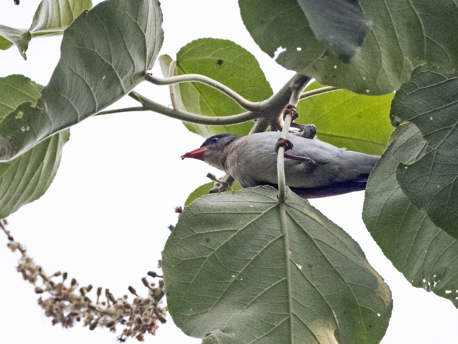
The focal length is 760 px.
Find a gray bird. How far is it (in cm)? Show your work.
Pixel: (299, 163)
Endpoints: (181, 156), (368, 174)
Apparent size = sqrt((368 - 181)^2 + (174 - 156)^2) = 188 px
Real size: about 18.0 cm
Depth = focal length * real size / apparent size = 760 * 18.0 / 188 = 72.8 cm
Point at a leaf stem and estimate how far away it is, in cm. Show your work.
Pixel: (207, 83)
Endpoints: (146, 74), (261, 104)
Apparent size = sqrt((261 - 146)^2 + (104 - 74)^2) = 119 px
Real size: about 8.9 cm
Depth = focal length * real size / apparent size = 760 * 8.9 / 119 = 56.8 cm
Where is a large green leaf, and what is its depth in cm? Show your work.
Pixel: (223, 72)
Endpoints: (205, 38), (233, 133)
Apparent size = sqrt((233 - 205)^2 + (133 - 38)^2) = 99 px
Real size: about 8.7 cm
Depth = focal length * real size / apparent size = 760 * 8.7 / 99 = 66.8 cm
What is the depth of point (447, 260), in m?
0.530
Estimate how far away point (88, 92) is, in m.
0.485
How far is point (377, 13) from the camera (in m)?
0.429
